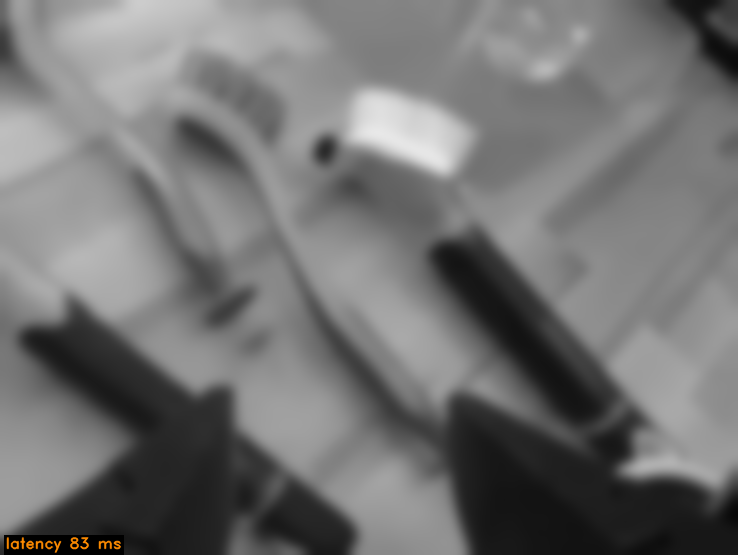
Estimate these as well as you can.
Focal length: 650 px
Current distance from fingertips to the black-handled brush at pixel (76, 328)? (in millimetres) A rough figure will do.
About 207 millimetres
